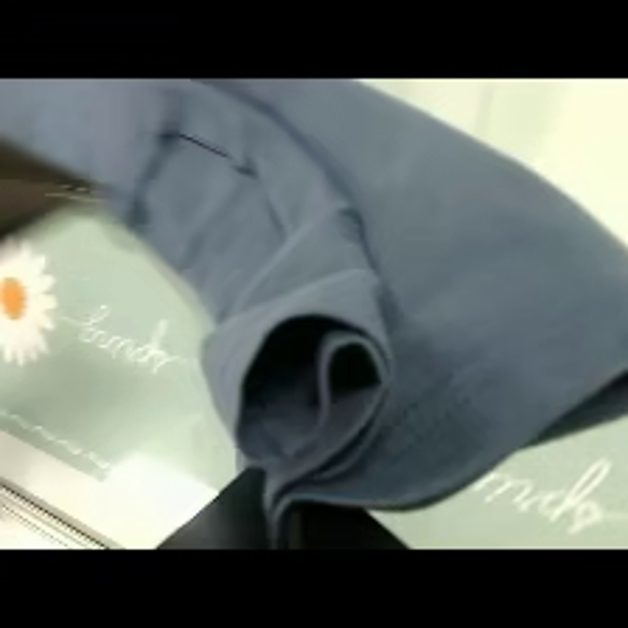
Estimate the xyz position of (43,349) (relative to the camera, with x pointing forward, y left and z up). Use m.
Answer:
(0.589, 0.210, 0.000)

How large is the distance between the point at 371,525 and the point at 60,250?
1.571 ft

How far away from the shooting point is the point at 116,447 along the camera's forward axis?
0.558m

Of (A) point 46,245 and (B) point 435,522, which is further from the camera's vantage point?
(A) point 46,245

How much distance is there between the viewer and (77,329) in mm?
562

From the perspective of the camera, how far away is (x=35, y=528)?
0.633 metres

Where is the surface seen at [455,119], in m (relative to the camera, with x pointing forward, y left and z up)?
(0.366, -0.104, 0.131)

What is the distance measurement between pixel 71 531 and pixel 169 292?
10.30 inches

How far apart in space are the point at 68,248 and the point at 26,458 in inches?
8.52

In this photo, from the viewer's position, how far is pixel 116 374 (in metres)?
0.545

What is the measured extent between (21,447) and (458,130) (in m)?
0.489

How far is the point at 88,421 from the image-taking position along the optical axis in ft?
1.876

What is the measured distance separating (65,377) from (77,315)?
0.198ft

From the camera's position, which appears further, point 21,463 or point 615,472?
point 21,463

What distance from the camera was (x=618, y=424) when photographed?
346mm

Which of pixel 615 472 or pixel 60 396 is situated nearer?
pixel 615 472

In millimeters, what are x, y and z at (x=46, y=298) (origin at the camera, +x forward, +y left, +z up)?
(576, 203, 45)

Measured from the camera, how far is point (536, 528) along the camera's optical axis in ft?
1.242

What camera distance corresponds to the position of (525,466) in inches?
14.83

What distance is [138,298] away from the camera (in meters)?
0.517

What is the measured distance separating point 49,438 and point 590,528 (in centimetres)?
45.7
